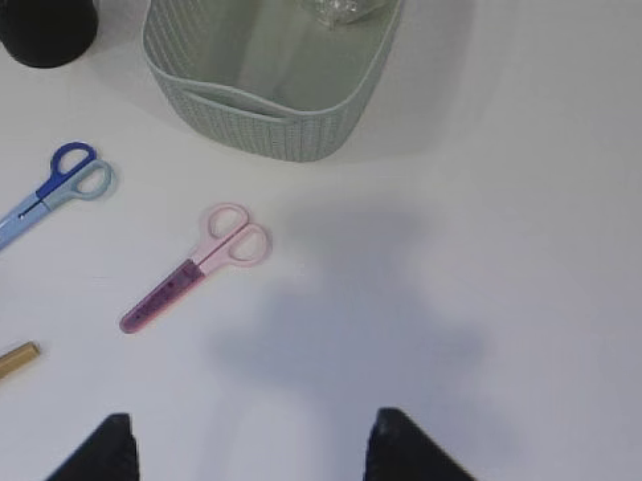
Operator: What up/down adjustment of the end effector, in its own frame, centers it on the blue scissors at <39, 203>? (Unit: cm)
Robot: 6.6 down
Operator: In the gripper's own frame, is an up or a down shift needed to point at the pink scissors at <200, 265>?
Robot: down
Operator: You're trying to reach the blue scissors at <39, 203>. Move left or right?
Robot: left
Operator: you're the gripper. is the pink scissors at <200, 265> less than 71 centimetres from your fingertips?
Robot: Yes
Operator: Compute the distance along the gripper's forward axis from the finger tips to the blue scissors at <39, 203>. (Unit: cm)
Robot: 37.1
